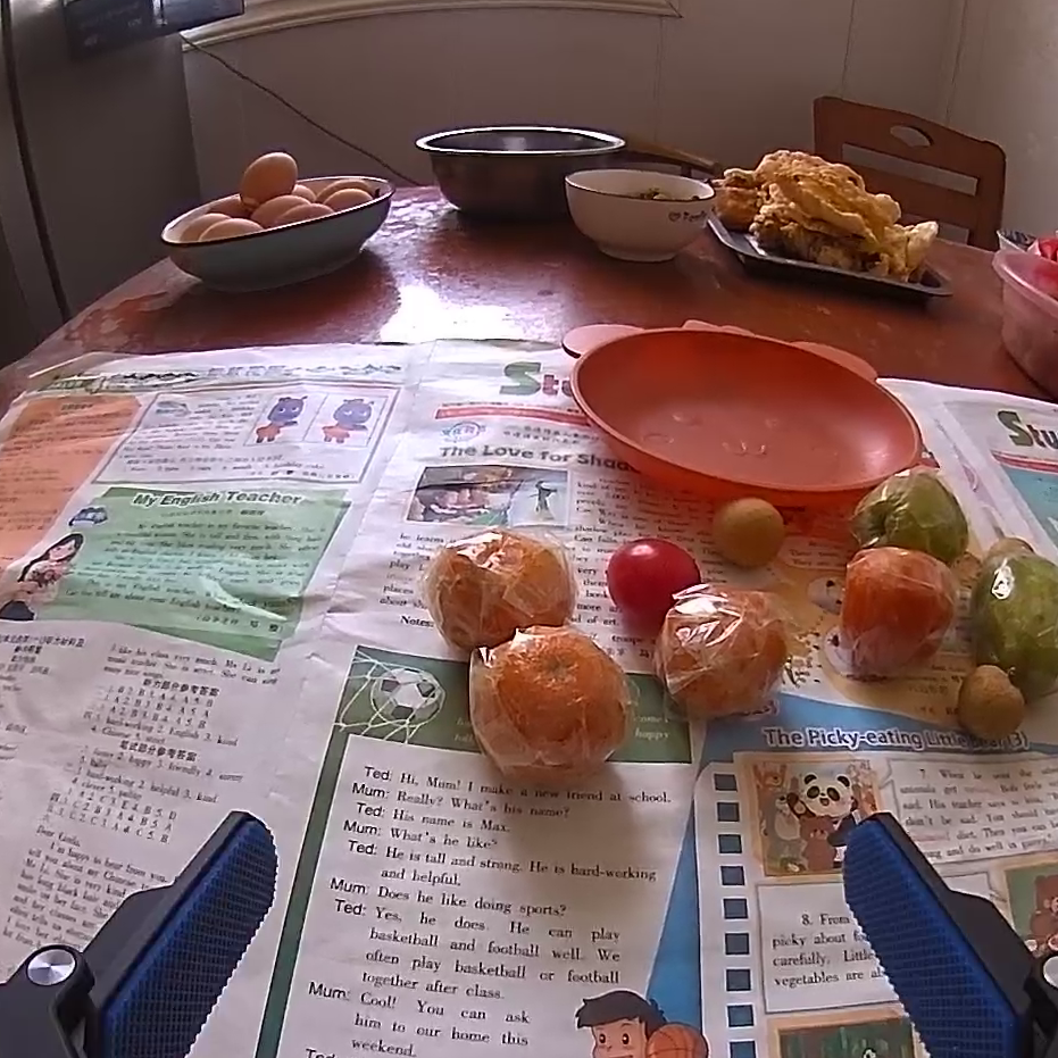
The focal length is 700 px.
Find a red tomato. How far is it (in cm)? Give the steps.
Pixel: (647, 572)
Opposite edges: (620, 607), (677, 546)
Span in the image = √((677 − 620)² + (607 − 546)²) = 83 px
Actual span ≈ 2.7 cm
Depth = focal length × actual span ÷ span in the image = 700 × 2.7 ÷ 83 = 22.8 cm
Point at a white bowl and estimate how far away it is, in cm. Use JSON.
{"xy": [634, 213], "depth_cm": 42.9}
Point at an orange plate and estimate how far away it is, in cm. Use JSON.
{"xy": [723, 413], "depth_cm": 31.8}
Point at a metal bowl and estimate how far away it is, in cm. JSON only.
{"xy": [501, 172], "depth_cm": 48.7}
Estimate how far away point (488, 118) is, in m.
1.04
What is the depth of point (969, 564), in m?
0.26
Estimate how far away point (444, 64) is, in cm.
94.8
